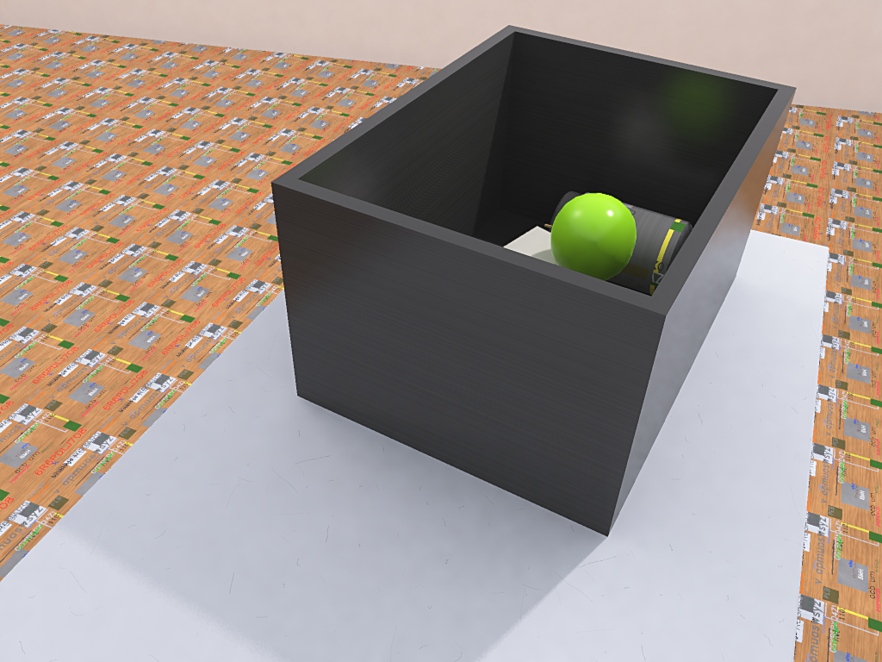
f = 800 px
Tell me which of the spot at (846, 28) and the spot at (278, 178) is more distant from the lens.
the spot at (846, 28)
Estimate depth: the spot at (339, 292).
2.0 feet
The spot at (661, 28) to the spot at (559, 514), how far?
8.9 feet
